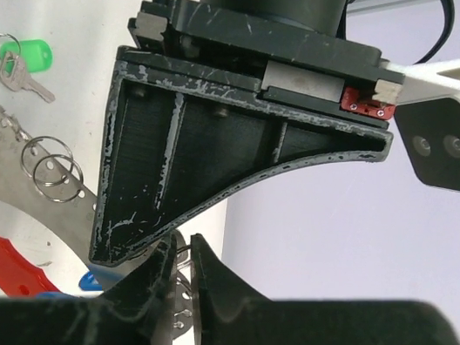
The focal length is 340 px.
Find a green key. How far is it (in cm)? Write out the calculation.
Location: (35, 53)
Edge pixels: (24, 40), (27, 67)
Apparent size = √((27 - 24)² + (67 - 40)²) = 27 px
Actual size ≈ 1.9 cm
Depth = focal length · actual size / apparent size = 340 · 1.9 / 27 = 23.9 cm
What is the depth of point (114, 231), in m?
0.14
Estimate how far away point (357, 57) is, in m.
0.11
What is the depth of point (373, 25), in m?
0.74
